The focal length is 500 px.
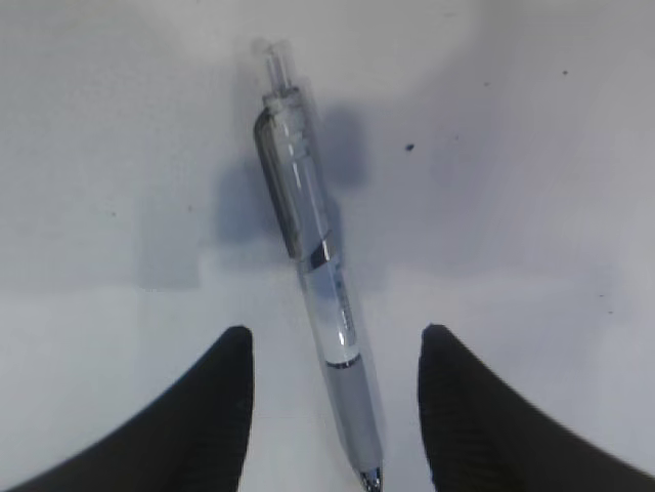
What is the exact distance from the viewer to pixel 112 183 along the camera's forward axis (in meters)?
0.144

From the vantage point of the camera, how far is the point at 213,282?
154 mm

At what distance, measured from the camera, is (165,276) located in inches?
5.95

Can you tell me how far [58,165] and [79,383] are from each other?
0.215 ft

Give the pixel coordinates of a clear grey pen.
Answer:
(312, 267)

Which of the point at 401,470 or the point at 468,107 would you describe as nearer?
the point at 468,107

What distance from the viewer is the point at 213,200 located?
0.489 ft

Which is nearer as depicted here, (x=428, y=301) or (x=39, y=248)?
(x=39, y=248)

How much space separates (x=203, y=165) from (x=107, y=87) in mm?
32

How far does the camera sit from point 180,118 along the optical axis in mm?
143

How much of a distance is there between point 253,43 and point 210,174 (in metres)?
0.039

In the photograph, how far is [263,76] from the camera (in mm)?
144

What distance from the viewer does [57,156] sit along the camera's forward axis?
0.459 ft

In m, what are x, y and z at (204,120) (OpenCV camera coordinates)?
(-0.035, -0.031, 0.144)

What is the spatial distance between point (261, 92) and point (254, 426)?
10.6cm

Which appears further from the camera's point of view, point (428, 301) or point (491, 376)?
point (428, 301)

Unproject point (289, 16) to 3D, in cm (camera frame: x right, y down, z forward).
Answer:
(-1.1, -6.0, 14.2)

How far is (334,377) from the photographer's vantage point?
16.0cm
